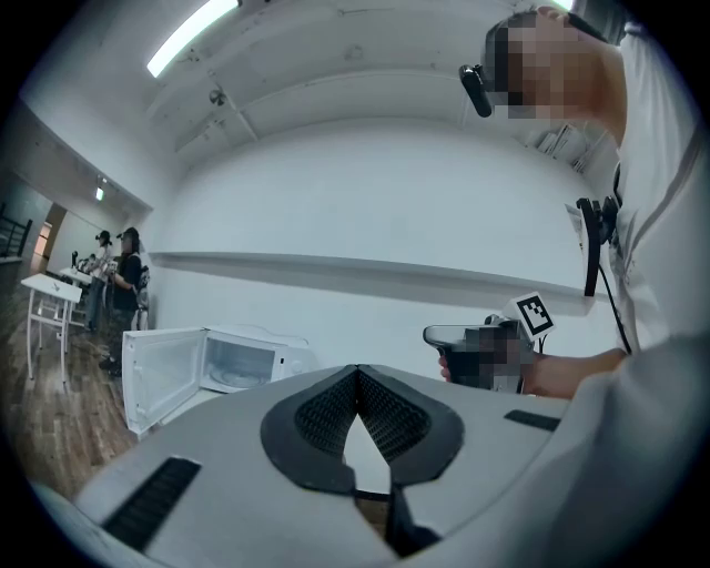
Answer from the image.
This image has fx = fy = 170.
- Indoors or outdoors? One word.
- Indoors
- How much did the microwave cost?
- The photo doesn't show what it cost.
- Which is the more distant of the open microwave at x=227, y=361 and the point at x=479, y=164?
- The point at x=479, y=164.
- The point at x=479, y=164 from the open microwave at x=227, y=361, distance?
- Roughly 211.0 centimeters.
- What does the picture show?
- A fisheye view past black gripper jaws shows a white room with an open microwave, a person in a light shirt holding a device on the right, and people standing in the background on the left.
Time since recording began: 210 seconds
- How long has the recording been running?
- 210 seconds
